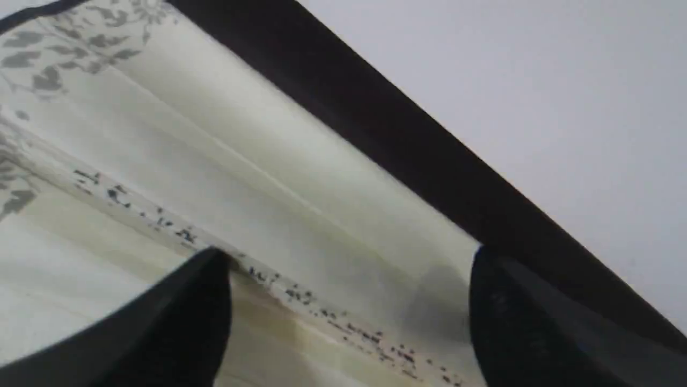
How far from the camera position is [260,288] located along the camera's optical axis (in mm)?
126

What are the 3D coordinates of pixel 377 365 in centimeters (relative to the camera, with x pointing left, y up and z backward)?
(-0.8, -5.2, -13.0)

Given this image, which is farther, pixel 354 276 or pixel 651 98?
pixel 651 98

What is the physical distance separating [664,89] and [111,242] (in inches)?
6.99

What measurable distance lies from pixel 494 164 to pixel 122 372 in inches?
4.60

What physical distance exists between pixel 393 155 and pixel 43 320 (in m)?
0.099

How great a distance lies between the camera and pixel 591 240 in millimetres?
148

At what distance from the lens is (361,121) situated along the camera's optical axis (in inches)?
5.69

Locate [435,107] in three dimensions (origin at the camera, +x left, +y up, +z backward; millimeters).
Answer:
(-27, 19, -153)

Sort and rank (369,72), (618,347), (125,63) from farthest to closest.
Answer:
1. (369,72)
2. (125,63)
3. (618,347)

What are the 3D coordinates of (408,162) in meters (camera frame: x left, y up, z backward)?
(-0.018, 0.001, -0.145)

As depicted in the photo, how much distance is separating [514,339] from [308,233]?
0.195ft

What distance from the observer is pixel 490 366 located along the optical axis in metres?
0.107

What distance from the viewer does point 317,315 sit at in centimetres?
12.8

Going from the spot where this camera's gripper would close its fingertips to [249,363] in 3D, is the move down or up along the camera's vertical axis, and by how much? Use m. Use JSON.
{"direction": "down", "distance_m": 0.020}

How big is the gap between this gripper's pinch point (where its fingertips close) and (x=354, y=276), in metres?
0.012

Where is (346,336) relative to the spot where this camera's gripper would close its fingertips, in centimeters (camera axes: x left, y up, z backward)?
(0.1, -1.5, -0.8)

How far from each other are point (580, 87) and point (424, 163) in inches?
2.43

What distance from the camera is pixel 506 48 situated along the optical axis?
0.163 metres

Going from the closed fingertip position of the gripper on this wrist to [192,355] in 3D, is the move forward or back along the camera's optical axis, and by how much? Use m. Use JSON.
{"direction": "back", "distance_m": 0.025}

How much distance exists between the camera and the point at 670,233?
6.00 inches

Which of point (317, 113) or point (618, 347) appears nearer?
point (618, 347)

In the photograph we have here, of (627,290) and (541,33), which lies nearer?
(627,290)

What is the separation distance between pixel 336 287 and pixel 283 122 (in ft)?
0.157

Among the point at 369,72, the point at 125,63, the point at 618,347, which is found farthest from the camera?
the point at 369,72

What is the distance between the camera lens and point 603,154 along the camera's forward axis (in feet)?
0.515

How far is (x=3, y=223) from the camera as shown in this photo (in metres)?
0.115
